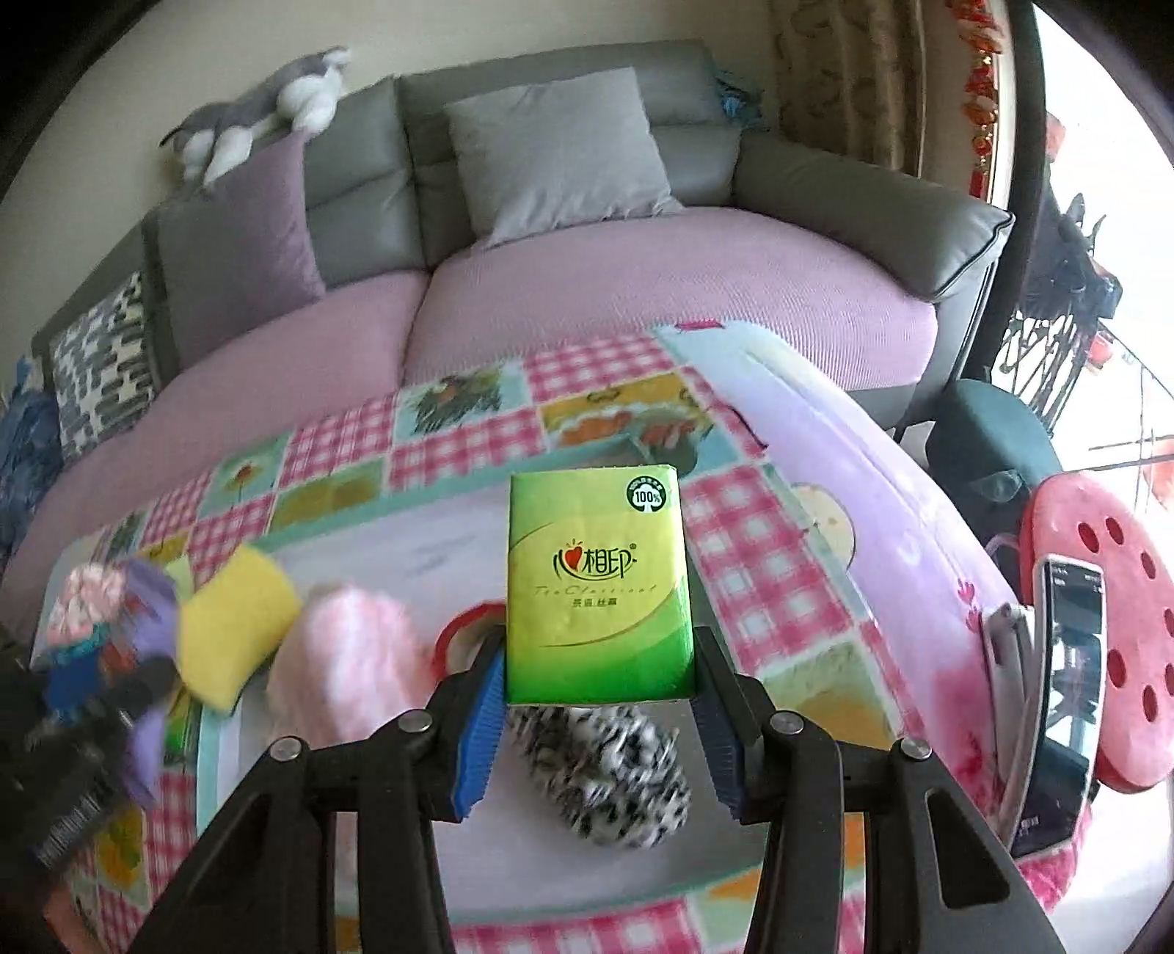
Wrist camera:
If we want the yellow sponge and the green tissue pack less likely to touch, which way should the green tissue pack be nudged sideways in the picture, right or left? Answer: right
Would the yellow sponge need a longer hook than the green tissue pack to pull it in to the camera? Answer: yes
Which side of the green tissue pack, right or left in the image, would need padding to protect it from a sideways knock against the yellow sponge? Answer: left
